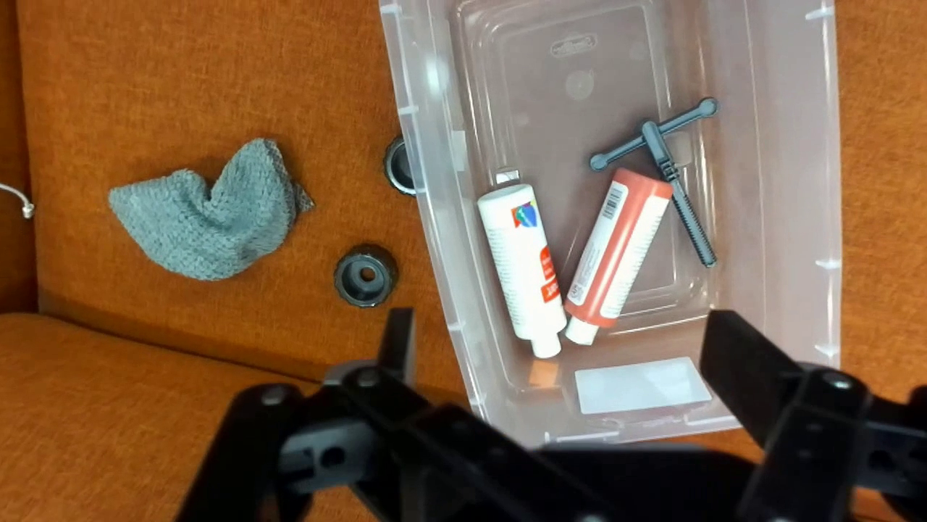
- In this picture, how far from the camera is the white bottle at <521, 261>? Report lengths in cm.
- 48.9 cm.
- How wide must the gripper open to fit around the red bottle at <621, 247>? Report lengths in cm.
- 5.2 cm.
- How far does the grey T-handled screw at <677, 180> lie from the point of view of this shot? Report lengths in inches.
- 18.8 in.
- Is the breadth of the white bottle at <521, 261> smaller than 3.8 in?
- Yes.
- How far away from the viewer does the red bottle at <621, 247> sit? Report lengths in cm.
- 46.8 cm.
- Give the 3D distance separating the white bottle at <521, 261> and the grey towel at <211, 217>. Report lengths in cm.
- 28.4 cm.
